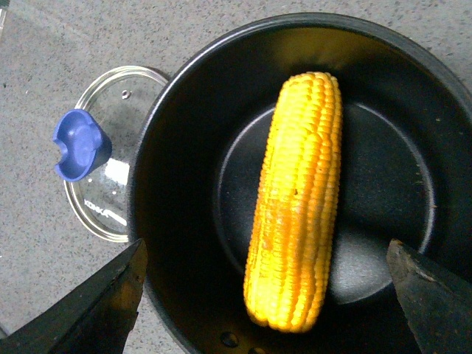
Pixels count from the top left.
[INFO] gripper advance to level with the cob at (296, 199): 6.3 cm
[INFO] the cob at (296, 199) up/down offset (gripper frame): 2.3 cm down
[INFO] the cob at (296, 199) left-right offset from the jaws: 2.6 cm right
